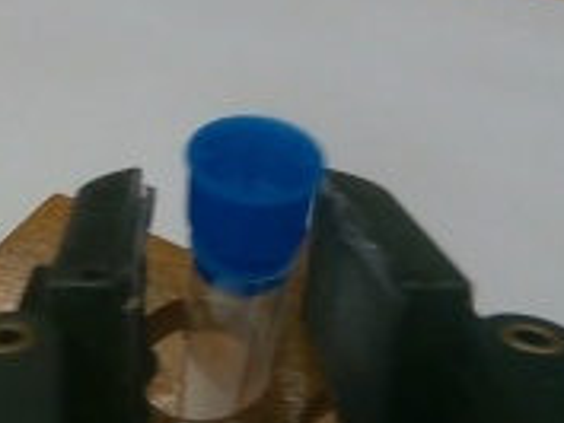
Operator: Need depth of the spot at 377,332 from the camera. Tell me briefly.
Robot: Its depth is about 3.1 inches.
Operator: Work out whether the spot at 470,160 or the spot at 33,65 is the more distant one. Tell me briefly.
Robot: The more distant is the spot at 33,65.
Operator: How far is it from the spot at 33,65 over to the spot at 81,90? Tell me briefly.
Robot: About 1.3 inches.
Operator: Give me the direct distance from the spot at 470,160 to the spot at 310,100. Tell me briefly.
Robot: roughly 2.6 inches
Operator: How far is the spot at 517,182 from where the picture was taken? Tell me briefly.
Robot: Depth: 10.2 inches.
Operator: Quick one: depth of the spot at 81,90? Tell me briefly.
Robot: Maybe 11.6 inches.
